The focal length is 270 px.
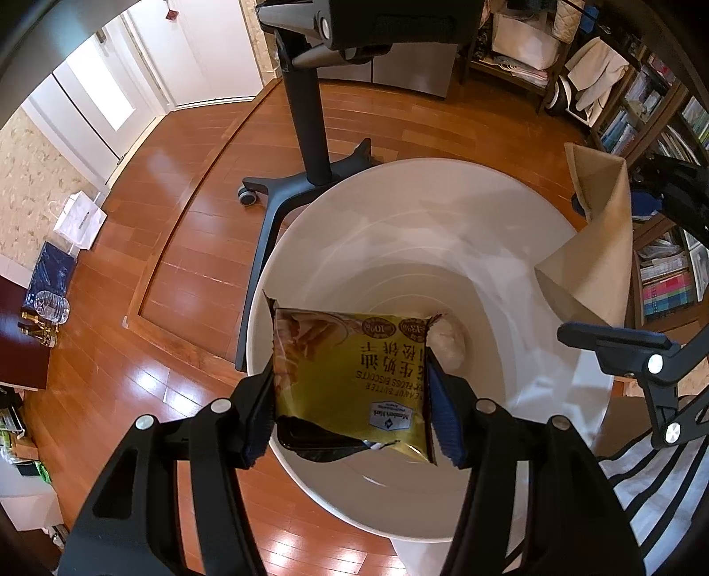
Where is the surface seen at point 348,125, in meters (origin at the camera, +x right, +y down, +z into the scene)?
(-0.017, -0.662, 0.946)

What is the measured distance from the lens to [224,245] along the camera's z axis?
0.795 metres

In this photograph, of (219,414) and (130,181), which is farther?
(130,181)

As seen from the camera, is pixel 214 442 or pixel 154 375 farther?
pixel 154 375

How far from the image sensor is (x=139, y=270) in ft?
2.667

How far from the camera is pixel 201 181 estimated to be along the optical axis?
2.915 feet

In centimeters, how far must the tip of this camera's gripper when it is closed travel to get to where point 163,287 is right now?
89.9

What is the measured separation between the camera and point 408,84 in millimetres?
1007

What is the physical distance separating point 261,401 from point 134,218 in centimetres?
129.8

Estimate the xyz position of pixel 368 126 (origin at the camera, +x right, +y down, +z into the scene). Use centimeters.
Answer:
(6.3, -65.1, 94.0)

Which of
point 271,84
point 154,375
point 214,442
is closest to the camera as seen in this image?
point 214,442

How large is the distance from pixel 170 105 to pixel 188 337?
1628 mm

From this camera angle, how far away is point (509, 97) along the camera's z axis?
1.058 metres

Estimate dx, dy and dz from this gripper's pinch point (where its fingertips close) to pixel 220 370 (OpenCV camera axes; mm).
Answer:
(-375, 190, 556)

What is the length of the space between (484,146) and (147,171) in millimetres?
1568

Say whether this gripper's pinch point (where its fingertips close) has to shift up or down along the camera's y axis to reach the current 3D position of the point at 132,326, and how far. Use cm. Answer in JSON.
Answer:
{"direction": "down", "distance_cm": 8.9}

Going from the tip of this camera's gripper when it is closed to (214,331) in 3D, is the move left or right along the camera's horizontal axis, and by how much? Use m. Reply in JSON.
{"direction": "left", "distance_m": 0.400}

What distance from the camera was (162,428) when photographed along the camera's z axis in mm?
62

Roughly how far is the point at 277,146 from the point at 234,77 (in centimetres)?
69.1

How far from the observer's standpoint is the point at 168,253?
0.799 metres

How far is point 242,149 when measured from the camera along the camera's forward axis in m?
0.925

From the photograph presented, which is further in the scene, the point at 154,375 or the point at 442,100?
the point at 442,100

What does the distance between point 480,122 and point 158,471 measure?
137.5 cm

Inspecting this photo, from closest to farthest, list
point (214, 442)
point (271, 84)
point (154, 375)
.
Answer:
point (214, 442) → point (154, 375) → point (271, 84)

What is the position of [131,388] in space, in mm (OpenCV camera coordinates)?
(-776, 342, 677)

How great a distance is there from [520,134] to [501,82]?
22.51 inches

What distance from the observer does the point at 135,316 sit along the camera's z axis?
2.416 feet
